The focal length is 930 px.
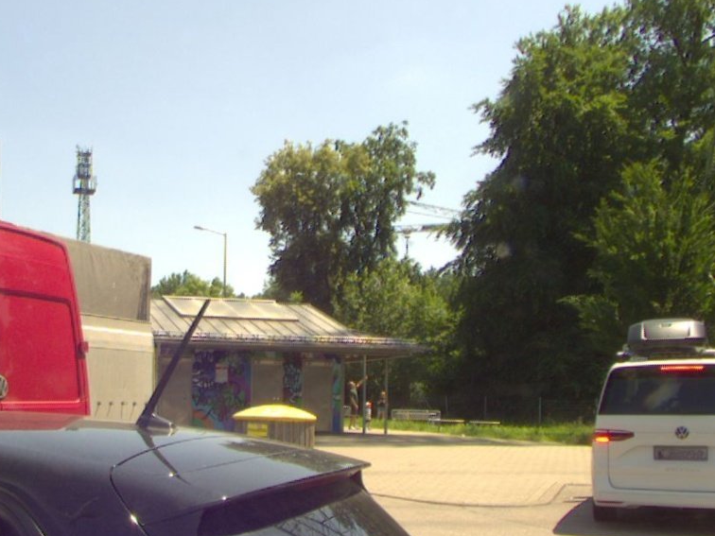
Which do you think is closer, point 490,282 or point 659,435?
point 659,435

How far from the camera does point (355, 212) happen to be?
65668mm

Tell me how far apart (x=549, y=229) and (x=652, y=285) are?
23.4 metres

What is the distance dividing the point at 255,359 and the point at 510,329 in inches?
1036

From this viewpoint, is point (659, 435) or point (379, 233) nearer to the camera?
point (659, 435)

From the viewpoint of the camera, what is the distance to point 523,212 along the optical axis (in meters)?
53.8

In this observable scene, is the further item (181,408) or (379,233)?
(379,233)

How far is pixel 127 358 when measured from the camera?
29.1 ft

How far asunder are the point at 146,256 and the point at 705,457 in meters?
6.28

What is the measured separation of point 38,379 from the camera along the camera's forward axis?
216 inches

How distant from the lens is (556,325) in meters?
54.6

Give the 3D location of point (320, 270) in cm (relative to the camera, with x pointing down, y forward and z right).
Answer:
(19, 6594, -273)

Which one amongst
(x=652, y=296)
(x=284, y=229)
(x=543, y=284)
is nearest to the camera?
(x=652, y=296)

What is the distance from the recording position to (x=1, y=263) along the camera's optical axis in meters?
5.33

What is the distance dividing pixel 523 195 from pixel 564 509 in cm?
4128

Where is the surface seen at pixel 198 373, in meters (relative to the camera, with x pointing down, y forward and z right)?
(3.16, 28.90, -4.99)

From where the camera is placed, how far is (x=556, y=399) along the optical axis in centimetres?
5336

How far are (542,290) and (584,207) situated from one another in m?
6.54

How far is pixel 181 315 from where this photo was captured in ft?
97.4

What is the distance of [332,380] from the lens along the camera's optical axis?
3083 cm

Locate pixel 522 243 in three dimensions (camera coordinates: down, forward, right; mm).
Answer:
(-1104, 52980, 8414)

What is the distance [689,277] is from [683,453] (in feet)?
79.6

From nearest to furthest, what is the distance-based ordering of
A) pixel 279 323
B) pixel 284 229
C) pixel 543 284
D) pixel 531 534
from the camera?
pixel 531 534, pixel 279 323, pixel 543 284, pixel 284 229
